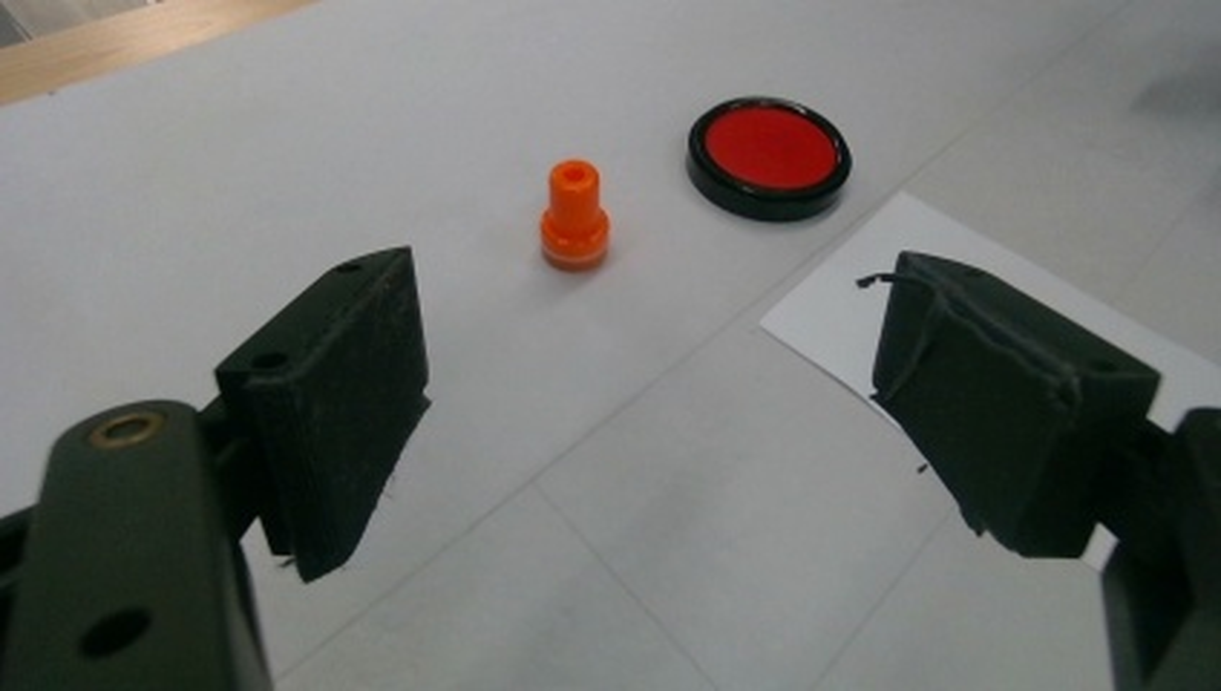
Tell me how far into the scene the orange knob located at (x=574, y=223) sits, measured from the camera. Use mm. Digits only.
221
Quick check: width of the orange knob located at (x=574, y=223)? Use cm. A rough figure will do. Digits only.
2
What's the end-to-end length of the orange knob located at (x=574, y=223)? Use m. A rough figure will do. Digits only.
0.04
